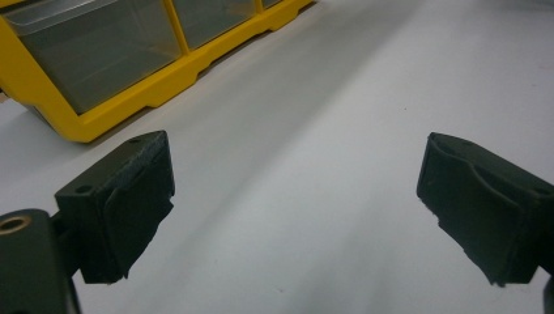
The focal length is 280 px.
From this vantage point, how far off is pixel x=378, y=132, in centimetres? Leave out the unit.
20.6
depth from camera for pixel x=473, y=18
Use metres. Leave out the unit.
0.324
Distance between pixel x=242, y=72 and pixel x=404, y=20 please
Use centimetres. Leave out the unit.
21.4
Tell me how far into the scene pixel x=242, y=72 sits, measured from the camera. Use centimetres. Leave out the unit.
29.7
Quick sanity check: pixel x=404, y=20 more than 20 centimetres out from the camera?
yes
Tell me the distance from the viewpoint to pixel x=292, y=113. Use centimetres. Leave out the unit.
23.6
